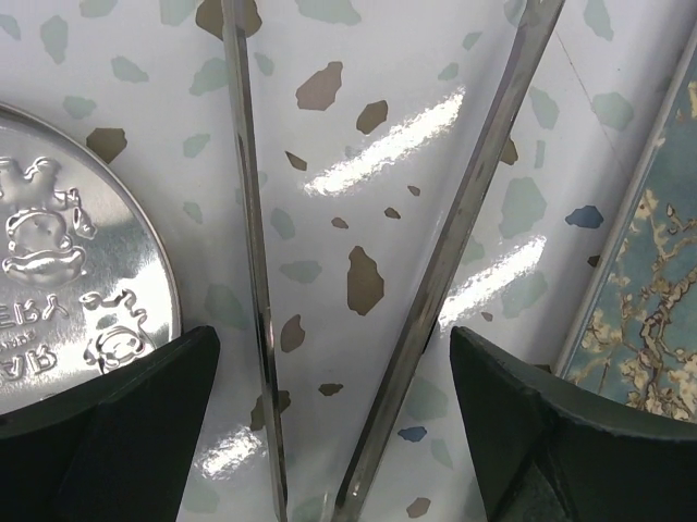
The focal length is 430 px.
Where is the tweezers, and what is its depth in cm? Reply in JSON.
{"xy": [518, 75], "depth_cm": 15.7}
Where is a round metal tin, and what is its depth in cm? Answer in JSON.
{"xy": [90, 303], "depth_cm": 14.5}
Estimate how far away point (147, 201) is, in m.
0.145
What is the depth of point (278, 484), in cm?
16.0
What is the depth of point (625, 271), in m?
0.165
